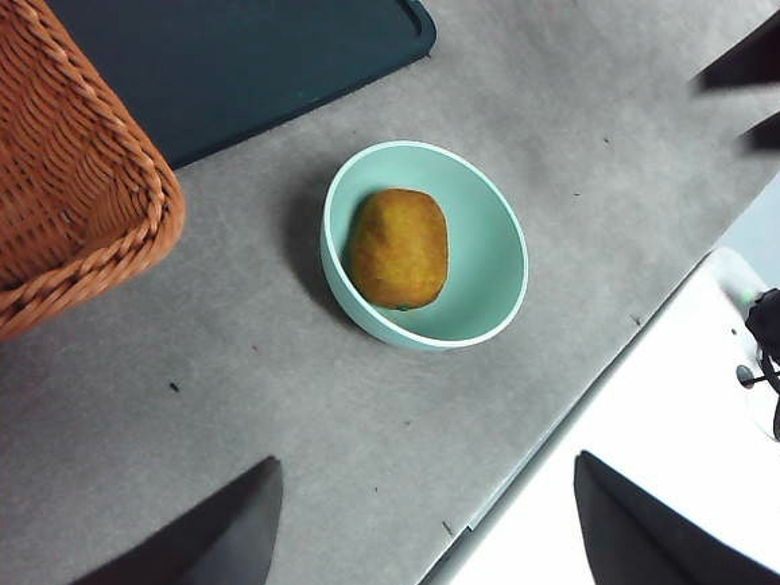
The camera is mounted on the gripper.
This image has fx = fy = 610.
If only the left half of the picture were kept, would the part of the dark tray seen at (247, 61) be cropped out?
no
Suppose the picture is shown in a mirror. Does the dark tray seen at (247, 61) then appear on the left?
no
